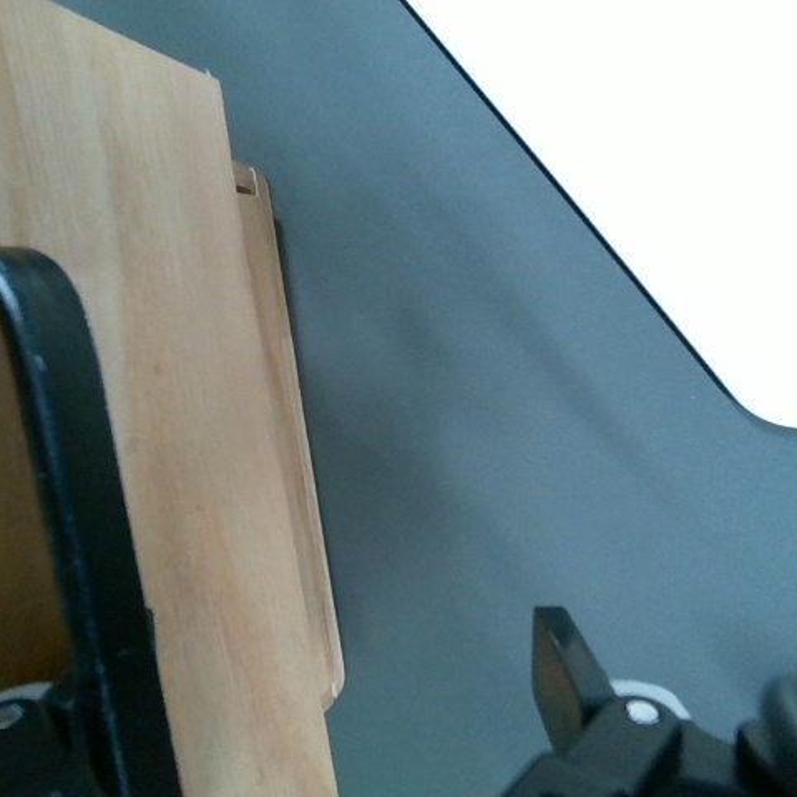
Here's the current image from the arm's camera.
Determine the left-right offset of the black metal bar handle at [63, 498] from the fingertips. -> Left 3.9 cm
